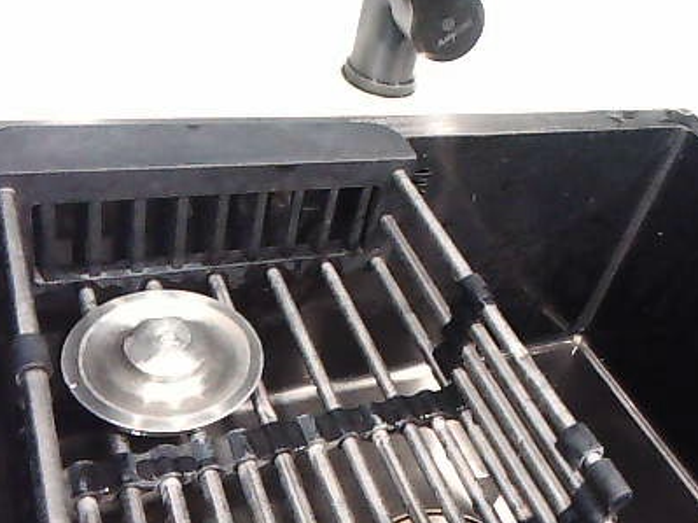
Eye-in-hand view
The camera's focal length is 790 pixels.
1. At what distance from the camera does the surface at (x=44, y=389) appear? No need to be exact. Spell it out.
twenty-nine centimetres
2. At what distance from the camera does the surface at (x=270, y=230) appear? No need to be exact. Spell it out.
forty-four centimetres
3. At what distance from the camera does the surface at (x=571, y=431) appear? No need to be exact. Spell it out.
thirty-one centimetres
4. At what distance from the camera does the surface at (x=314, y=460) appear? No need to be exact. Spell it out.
thirty-six centimetres
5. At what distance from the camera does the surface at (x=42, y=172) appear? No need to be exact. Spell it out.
thirty-seven centimetres
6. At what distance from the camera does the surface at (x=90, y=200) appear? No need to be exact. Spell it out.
thirty-eight centimetres
